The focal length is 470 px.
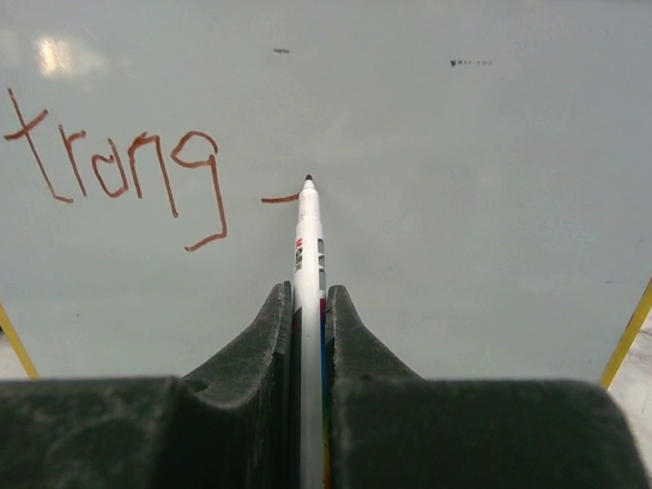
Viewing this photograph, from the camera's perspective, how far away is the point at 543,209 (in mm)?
197

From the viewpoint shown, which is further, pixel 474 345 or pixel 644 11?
pixel 474 345

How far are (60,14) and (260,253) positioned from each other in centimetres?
12.4

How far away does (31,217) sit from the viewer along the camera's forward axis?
8.98 inches

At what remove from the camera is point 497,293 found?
226 millimetres

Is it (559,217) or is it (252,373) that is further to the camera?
(559,217)

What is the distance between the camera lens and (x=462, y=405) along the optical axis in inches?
1.31

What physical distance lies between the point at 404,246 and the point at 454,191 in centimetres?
3.5

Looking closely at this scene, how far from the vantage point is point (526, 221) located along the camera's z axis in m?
0.201

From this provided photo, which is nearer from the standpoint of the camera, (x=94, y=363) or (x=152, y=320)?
(x=152, y=320)

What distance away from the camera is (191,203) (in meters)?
0.215

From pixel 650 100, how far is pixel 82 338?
30.4 centimetres

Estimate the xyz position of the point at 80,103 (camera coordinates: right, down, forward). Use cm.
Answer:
(-10.0, -5.8, 19.1)

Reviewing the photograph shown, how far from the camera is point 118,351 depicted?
281mm

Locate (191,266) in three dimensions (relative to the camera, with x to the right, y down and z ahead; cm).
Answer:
(-6.8, 1.1, 23.7)

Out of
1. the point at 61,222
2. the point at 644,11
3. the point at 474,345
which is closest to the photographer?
the point at 644,11

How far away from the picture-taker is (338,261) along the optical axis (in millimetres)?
225

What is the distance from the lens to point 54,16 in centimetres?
17.1

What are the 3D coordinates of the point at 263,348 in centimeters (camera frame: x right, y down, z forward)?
(-1.3, 2.1, 9.6)

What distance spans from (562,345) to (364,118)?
16.0cm

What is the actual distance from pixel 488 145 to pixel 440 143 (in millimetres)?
19

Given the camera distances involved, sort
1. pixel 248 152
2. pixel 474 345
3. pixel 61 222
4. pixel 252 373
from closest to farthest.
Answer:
pixel 252 373 < pixel 248 152 < pixel 61 222 < pixel 474 345

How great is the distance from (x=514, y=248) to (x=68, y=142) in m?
0.202
